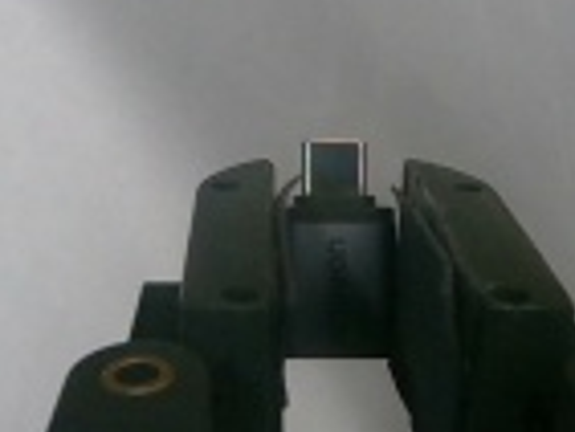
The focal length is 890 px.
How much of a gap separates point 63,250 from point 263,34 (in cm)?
5.9

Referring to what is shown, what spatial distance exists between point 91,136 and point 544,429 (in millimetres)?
117

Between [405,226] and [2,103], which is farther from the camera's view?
[2,103]

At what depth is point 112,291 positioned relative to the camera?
6.33 inches

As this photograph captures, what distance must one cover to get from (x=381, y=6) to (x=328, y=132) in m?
0.031

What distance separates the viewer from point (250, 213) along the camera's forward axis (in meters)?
0.096

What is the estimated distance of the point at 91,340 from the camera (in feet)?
0.518

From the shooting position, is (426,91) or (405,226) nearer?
(405,226)

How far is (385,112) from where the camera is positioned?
0.174 metres

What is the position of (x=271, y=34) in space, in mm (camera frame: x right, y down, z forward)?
(-3, -37, 180)

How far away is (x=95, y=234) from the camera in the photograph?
0.540ft

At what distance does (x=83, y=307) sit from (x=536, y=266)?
0.319ft

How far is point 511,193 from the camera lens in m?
0.168

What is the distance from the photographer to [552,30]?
18.1 cm

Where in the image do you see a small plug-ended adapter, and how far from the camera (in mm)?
(336,234), 104 mm

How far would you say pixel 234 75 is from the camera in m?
0.177

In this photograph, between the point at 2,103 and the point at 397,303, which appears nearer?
the point at 397,303

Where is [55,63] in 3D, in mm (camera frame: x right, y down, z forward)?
(-47, -31, 177)
